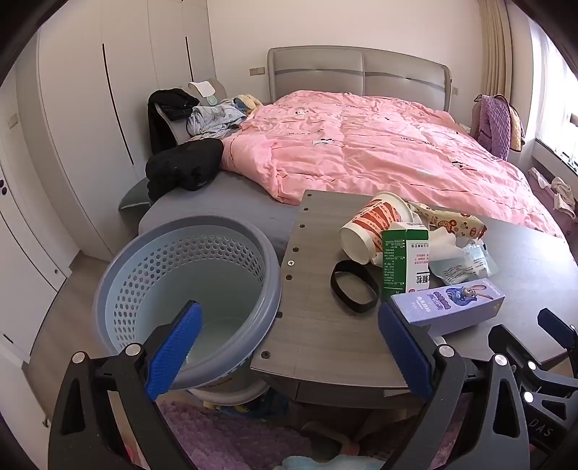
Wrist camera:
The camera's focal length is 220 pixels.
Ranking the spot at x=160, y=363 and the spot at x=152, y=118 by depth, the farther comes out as the spot at x=152, y=118.
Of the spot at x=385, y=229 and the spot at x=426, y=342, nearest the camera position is the spot at x=426, y=342.
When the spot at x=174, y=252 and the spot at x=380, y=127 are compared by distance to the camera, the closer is the spot at x=174, y=252.
